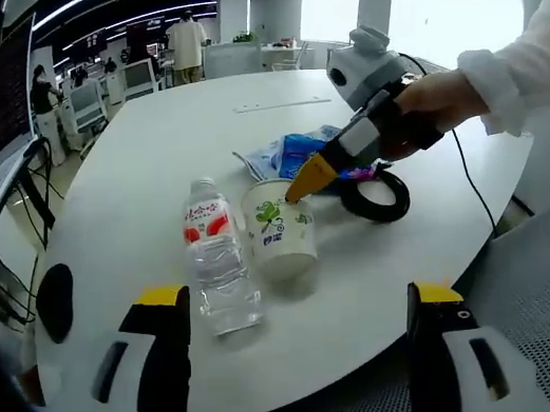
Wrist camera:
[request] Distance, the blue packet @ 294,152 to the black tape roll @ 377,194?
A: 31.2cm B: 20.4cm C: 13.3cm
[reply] C
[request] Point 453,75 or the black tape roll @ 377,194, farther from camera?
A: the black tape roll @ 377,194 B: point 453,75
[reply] A
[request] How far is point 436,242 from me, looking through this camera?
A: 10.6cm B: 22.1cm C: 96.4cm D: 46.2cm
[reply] B
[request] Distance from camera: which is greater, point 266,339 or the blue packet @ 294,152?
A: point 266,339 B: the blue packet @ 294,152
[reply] B
